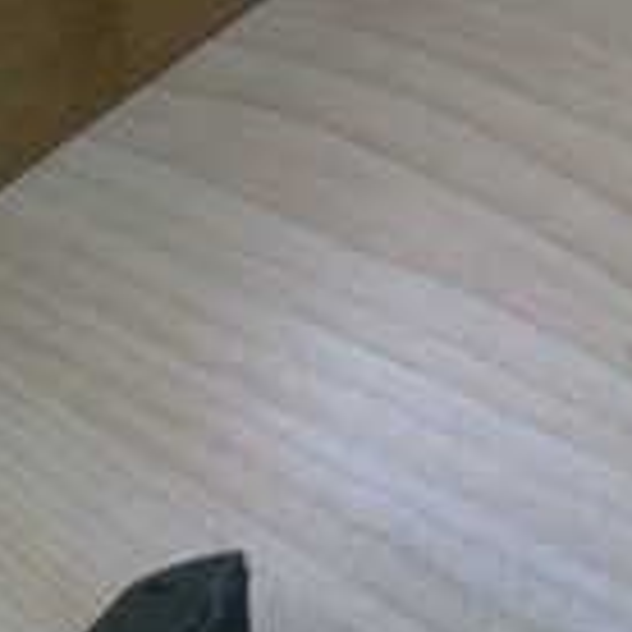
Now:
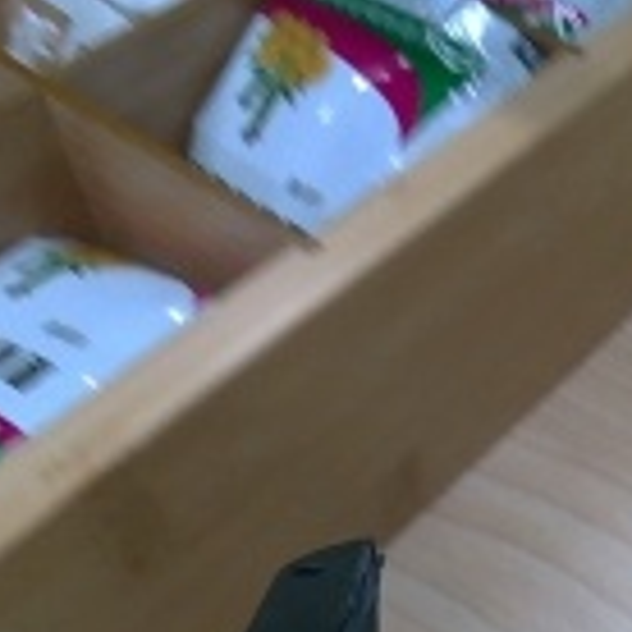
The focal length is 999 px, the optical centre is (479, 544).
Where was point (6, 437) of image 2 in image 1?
out of view
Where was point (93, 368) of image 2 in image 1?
out of view
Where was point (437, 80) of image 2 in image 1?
out of view
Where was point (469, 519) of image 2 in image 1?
[206, 88]
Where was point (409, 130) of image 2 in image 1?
out of view
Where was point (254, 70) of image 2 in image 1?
out of view
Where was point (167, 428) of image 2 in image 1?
out of view
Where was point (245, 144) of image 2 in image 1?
out of view
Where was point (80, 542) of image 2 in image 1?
out of view
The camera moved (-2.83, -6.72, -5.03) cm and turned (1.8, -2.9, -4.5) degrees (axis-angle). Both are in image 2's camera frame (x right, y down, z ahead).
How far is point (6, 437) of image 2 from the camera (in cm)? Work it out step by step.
Same point in image 1: out of view, so can't triangulate
Depth by eye ≈ 14.5 cm
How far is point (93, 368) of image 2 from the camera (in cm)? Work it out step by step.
Same point in image 1: out of view, so can't triangulate
Depth by eye ≈ 15.1 cm
